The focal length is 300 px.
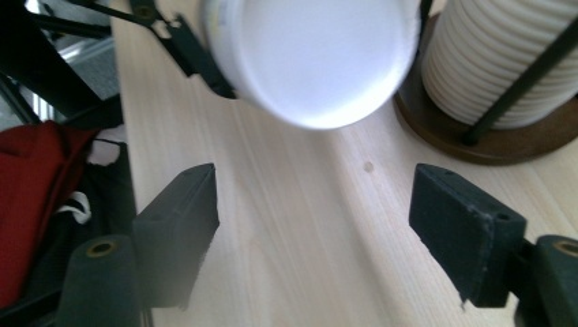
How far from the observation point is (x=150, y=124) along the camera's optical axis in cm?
21.8

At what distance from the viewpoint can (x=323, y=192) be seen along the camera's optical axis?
7.01 inches

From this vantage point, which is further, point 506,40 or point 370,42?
point 506,40

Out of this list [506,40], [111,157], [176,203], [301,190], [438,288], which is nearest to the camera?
[176,203]

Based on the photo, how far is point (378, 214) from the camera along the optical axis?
6.63 inches

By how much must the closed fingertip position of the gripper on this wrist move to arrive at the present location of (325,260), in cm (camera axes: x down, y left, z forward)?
(4.8, -1.2, 5.3)

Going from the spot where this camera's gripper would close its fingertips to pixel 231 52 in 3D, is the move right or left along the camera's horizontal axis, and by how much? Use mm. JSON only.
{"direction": "left", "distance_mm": 25}

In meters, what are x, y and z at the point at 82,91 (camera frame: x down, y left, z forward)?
(-0.103, 0.299, 0.427)

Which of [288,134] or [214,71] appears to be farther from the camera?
[288,134]

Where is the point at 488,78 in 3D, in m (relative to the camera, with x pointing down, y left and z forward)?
(-0.037, -0.088, 0.128)

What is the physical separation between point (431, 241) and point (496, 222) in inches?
1.06

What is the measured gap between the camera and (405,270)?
0.16 meters

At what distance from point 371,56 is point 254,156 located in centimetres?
12.0

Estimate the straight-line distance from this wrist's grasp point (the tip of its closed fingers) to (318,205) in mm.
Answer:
67

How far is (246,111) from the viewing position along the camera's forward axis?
206 mm

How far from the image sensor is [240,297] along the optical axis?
6.60 inches

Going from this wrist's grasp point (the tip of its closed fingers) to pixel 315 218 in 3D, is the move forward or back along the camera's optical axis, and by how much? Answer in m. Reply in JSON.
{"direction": "forward", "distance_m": 0.062}

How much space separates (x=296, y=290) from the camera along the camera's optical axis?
16.4 cm

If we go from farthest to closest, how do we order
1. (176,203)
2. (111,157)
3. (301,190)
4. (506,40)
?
(111,157) > (301,190) > (506,40) > (176,203)

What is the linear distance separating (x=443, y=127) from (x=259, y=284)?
136 mm

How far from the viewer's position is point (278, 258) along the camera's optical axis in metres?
0.17

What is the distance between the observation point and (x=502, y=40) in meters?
0.11

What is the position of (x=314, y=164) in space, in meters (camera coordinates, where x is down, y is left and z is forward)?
(0.001, -0.016, 0.185)

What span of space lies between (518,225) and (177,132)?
0.20 metres

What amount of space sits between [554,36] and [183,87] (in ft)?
0.69

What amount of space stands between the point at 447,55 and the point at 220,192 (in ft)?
0.49

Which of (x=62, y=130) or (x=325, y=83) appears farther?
(x=62, y=130)
